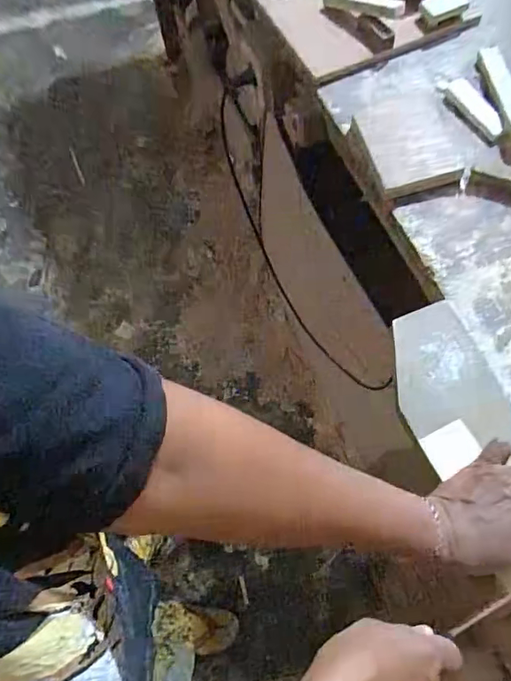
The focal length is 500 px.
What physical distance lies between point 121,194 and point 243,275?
0.493 m

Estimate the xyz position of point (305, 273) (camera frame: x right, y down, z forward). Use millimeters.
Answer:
(150, -181, 1452)

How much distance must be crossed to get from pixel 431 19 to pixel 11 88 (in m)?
1.553

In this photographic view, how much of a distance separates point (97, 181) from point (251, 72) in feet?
2.954

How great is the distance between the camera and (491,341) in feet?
1.530

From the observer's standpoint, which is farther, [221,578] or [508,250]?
[221,578]

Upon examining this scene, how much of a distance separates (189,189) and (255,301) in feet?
1.231

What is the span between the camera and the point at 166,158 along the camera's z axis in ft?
4.965

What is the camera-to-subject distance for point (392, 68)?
0.626 metres

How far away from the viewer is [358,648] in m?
0.262

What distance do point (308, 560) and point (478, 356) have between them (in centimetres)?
81.9

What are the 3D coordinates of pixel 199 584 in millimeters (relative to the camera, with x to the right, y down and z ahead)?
(-125, 565, 1113)

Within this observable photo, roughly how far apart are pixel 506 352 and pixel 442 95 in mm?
323

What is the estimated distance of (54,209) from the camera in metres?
1.684

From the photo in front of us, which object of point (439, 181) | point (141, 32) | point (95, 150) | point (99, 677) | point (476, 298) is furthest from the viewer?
point (141, 32)

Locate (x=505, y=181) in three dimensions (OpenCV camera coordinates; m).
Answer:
(0.270, -0.167, 0.530)

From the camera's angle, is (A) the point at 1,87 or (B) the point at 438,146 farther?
(A) the point at 1,87

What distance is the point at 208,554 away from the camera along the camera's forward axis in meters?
1.130

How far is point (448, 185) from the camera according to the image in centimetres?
54.7

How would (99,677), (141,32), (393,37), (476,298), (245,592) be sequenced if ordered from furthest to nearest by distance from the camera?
(141,32) → (245,592) → (393,37) → (476,298) → (99,677)

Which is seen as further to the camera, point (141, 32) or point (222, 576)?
point (141, 32)

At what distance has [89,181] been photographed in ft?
5.604

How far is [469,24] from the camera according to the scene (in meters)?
0.639
